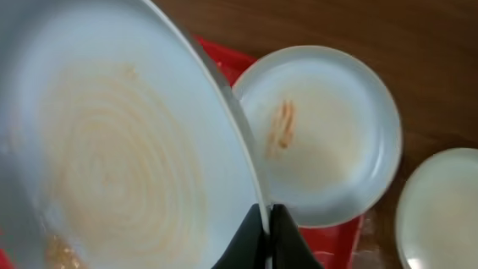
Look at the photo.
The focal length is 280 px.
Q: Distance of the smeared plate at (111, 150) from the gripper fingertips?
[A] 14 millimetres
[B] 81 millimetres
[C] 45 millimetres
[D] 25 millimetres
A: [B]
